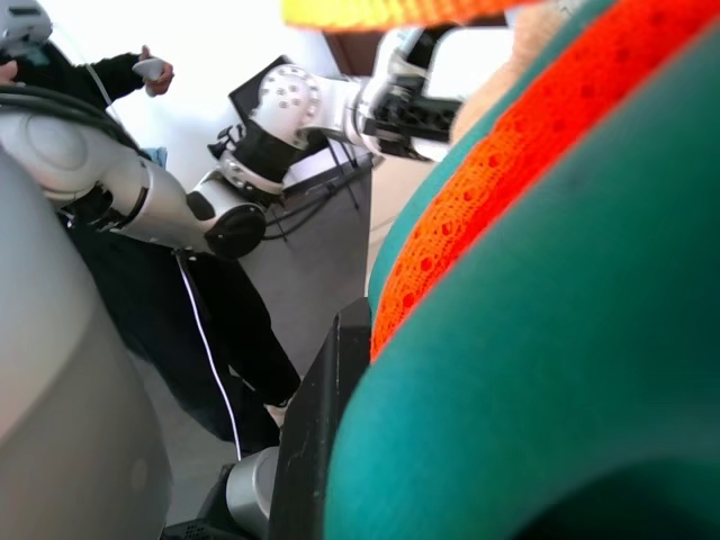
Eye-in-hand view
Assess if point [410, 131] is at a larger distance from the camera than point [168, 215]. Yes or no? No.
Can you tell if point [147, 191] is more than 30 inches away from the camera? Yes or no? No.
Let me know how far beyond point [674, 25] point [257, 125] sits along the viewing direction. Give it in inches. Around 12.5 inches.
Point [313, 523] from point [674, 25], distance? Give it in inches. Around 3.4 inches.
